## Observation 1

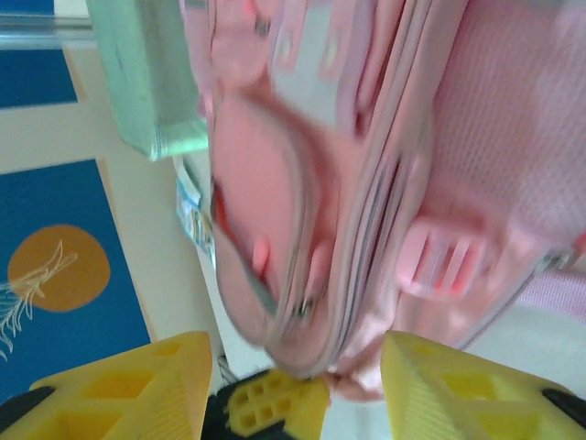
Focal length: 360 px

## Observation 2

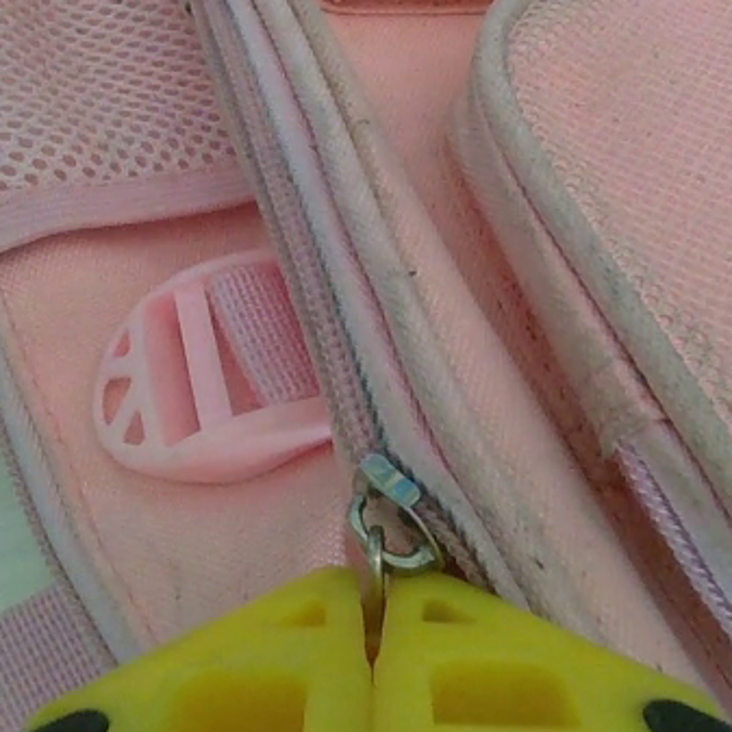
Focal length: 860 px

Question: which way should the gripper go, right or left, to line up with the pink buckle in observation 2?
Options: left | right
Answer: left

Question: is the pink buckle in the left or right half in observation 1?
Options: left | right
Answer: right

